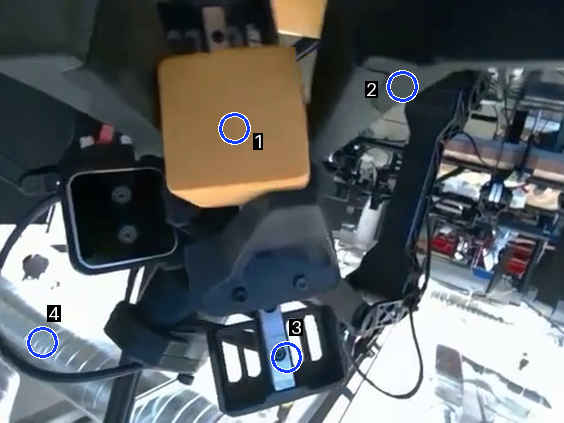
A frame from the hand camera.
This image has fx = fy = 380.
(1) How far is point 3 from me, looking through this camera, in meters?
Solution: 0.15m
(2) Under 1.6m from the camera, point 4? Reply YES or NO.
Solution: NO
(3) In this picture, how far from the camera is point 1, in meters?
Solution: 0.08m
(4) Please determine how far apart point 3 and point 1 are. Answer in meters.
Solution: 0.10m
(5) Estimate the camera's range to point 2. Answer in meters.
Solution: 0.06m
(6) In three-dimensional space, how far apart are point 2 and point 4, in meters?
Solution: 3.39m
